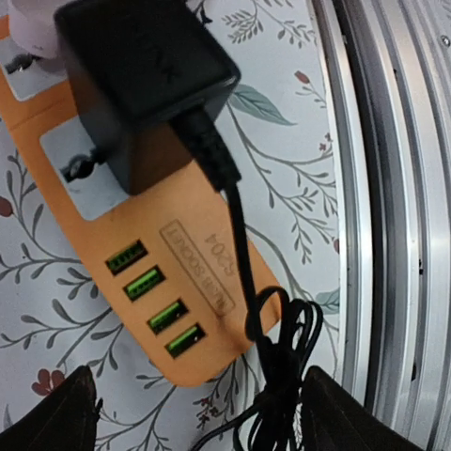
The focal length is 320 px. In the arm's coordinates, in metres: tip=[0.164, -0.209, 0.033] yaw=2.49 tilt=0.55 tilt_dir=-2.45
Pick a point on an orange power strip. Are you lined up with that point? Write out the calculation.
Orange power strip: pixel (158, 254)
Where the gripper would land: (199, 385)
Gap right in the picture ≈ -0.012 m
Gap up in the picture ≈ 0.042 m
Picture right, in the arm's axes = (cos(yaw), sin(yaw)) = (cos(2.49), sin(2.49)) = (-0.795, 0.606)
Picture up, in the arm's axes = (-sin(yaw), cos(yaw)) = (-0.606, -0.795)
Move = gap right × picture right + gap up × picture up = -0.012 × (-0.795, 0.606) + 0.042 × (-0.606, -0.795) = (-0.016, -0.041) m
Goal = tip + move = (0.164, -0.209) + (-0.016, -0.041) = (0.148, -0.250) m
Distance to move = √((-0.016)² + (-0.041)²) = 0.044 m
Lined up (within 0.02 m)? 0.044 ≥ 0.02, so no
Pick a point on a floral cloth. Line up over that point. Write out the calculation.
Floral cloth: pixel (4, 310)
Where the gripper would land: (199, 385)
Gap right in the picture ≈ -0.081 m
Gap up in the picture ≈ 0.015 m
Picture right, in the arm's axes = (cos(yaw), sin(yaw)) = (cos(2.49), sin(2.49)) = (-0.795, 0.606)
Picture up, in the arm's axes = (-sin(yaw), cos(yaw)) = (-0.606, -0.795)
Move = gap right × picture right + gap up × picture up = -0.081 × (-0.795, 0.606) + 0.015 × (-0.606, -0.795) = (0.055, -0.061) m
Goal = tip + move = (0.164, -0.209) + (0.055, -0.061) = (0.219, -0.270) m
Distance to move = √(0.055² + (-0.061)²) = 0.082 m
Lined up to begin with (within 0.02 m)? 0.082 ≥ 0.02, so no
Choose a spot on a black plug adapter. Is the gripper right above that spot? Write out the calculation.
Black plug adapter: pixel (146, 65)
Where the gripper would land: (199, 385)
Gap right in the picture ≈ -0.017 m
Gap up in the picture ≈ 0.076 m
Picture right, in the arm's axes = (cos(yaw), sin(yaw)) = (cos(2.49), sin(2.49)) = (-0.795, 0.606)
Picture up, in the arm's axes = (-sin(yaw), cos(yaw)) = (-0.606, -0.795)
Move = gap right × picture right + gap up × picture up = -0.017 × (-0.795, 0.606) + 0.076 × (-0.606, -0.795) = (-0.033, -0.071) m
Goal = tip + move = (0.164, -0.209) + (-0.033, -0.071) = (0.131, -0.280) m
Distance to move = √((-0.033)² + (-0.071)²) = 0.078 m
Lined up (within 0.02 m)? 0.078 ≥ 0.02, so no
